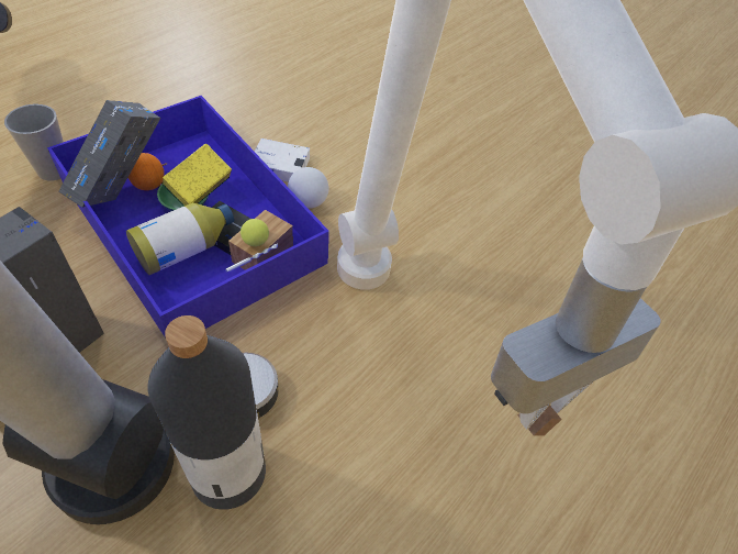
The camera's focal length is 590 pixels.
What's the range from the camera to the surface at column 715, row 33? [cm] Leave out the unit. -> 146.9
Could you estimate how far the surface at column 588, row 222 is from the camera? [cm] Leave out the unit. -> 101.9
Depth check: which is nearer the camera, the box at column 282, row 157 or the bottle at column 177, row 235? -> bottle
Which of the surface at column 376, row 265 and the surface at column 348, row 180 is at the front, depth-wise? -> surface at column 376, row 265
